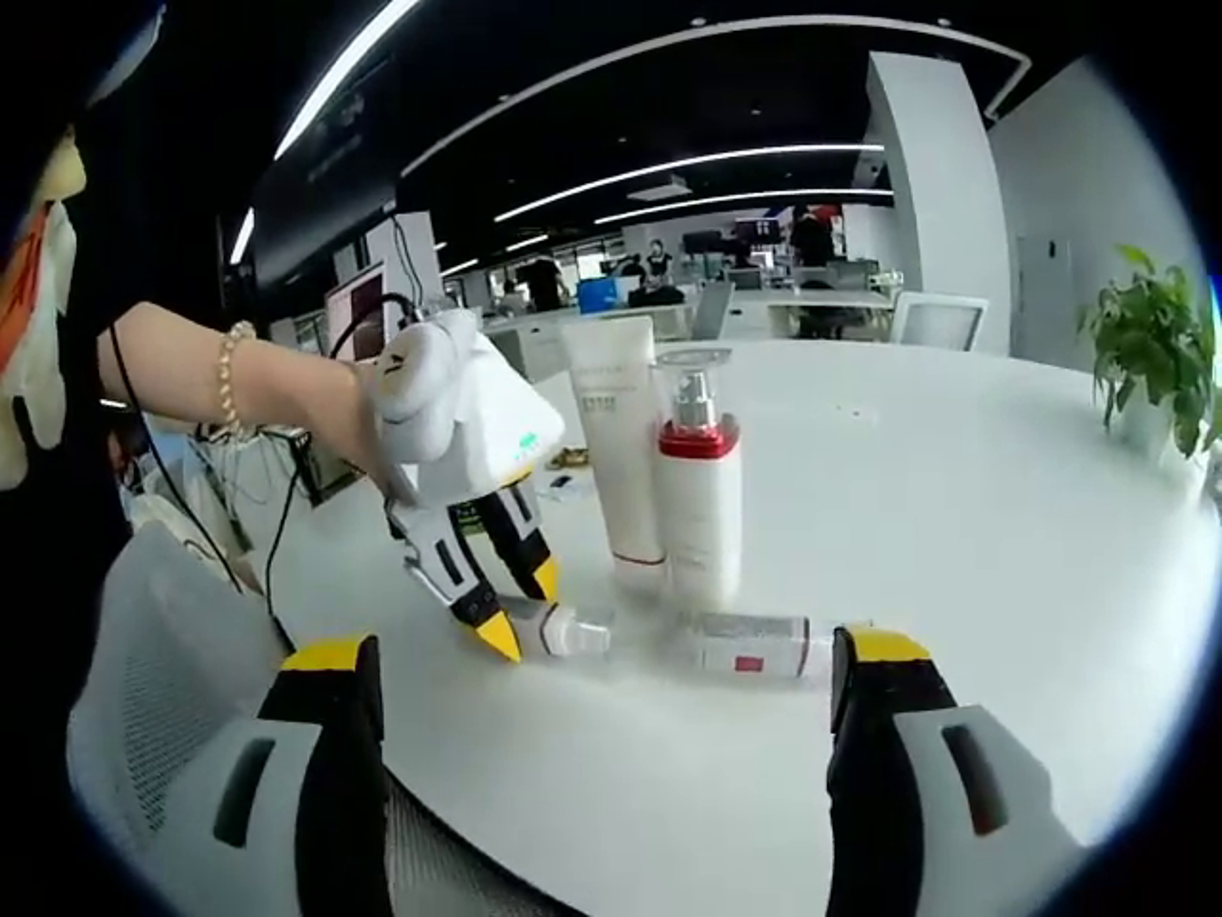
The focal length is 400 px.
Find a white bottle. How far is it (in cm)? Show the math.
Pixel: (697, 459)
Endpoints: (655, 480), (741, 480)
Size in the image = 741 - 655 = 86 px
Physical size ≈ 4.6 cm
Depth = focal length · physical size / size in the image = 400 · 4.6 / 86 = 21.4 cm
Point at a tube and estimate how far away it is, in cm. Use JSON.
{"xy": [608, 348], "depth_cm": 21.6}
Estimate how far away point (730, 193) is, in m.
4.862
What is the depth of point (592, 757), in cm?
16.9
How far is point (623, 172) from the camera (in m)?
4.205
